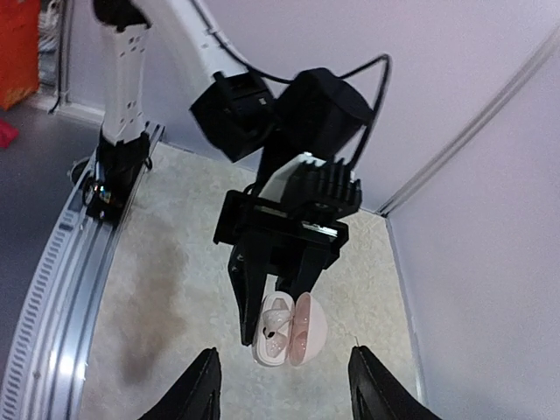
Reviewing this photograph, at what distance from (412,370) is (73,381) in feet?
2.33

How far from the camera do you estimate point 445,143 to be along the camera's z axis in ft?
2.47

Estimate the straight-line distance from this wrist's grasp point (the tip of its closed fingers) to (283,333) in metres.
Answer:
0.08

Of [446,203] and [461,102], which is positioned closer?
[461,102]

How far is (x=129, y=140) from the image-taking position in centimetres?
44.0

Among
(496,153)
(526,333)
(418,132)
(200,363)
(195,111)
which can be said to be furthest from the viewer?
(418,132)

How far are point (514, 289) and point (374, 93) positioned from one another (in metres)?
0.54

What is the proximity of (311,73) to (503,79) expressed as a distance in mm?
689

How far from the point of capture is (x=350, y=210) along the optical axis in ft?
0.52

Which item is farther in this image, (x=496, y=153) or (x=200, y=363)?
(x=496, y=153)

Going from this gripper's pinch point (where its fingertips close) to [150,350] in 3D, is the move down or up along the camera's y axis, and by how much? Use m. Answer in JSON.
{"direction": "down", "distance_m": 0.174}

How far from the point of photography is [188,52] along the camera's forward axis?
0.867 ft

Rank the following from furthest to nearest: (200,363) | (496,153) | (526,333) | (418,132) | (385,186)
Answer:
1. (385,186)
2. (418,132)
3. (496,153)
4. (526,333)
5. (200,363)

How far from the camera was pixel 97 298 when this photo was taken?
1.355ft

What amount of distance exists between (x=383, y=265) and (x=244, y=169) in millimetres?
459

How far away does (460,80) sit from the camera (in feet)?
1.95

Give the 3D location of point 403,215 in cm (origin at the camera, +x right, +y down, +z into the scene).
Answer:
(38.5, 2.2, 88.6)

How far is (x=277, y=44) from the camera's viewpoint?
1.802 feet

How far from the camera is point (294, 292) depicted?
199 millimetres

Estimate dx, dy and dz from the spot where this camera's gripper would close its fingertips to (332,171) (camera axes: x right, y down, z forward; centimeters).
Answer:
(2.5, -7.2, 5.7)

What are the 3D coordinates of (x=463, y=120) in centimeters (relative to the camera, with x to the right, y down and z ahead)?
(49.5, -24.1, 68.5)

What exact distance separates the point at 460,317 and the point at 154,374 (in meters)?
0.66

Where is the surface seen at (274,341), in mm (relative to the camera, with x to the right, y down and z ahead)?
(-4, 80, 168)

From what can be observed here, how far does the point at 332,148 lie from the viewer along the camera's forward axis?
0.24 meters

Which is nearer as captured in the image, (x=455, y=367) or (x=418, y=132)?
(x=455, y=367)

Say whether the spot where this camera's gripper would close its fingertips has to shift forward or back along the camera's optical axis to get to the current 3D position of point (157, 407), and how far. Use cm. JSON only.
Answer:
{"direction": "back", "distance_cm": 3.6}

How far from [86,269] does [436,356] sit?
79.2 cm
